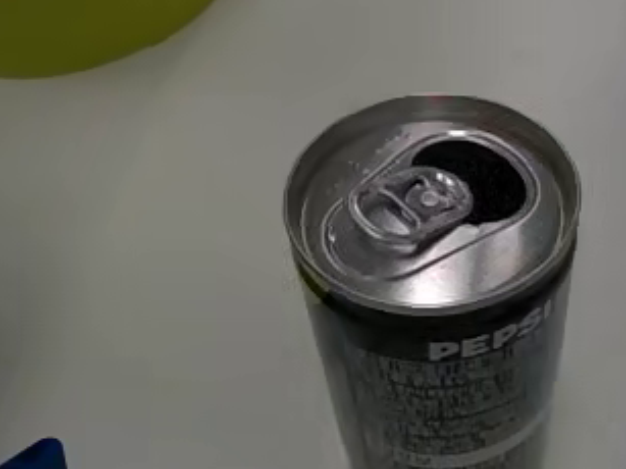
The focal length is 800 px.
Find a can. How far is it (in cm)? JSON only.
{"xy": [435, 274], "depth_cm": 13.2}
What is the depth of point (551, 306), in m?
0.140
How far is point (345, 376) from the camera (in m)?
0.154
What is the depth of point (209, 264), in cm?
27.1
